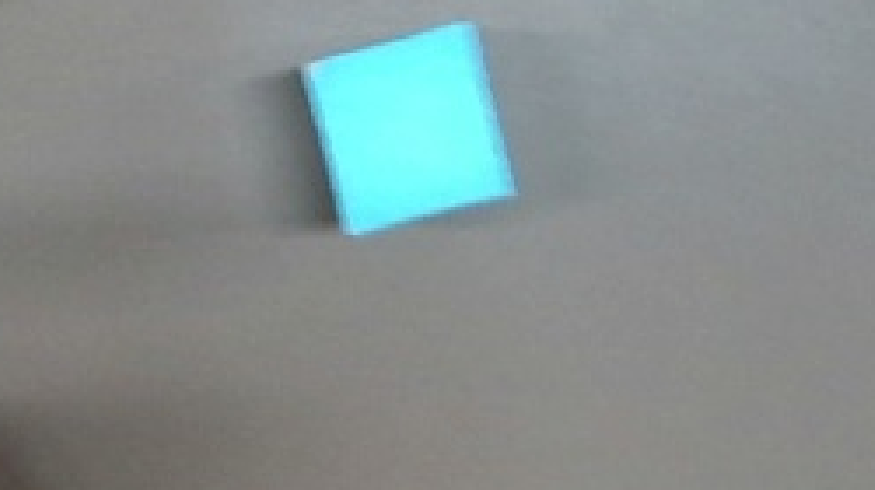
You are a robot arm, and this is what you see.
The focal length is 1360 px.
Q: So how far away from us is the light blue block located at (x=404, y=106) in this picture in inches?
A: About 18.3in from the camera.
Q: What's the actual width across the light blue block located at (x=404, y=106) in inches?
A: Roughly 2.4in.
